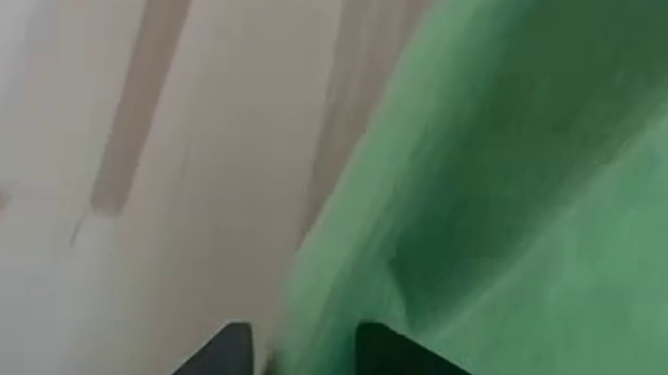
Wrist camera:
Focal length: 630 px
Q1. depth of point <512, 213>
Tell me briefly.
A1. Roughly 6.5 inches from the viewpoint.

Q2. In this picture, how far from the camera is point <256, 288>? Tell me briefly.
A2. Close to 5.7 inches.

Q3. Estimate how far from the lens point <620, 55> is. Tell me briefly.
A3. I'd say 7.6 inches.

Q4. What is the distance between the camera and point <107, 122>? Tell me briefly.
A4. Close to 6.3 inches.

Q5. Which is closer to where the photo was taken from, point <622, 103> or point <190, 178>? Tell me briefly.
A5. Point <190, 178>, it seems.

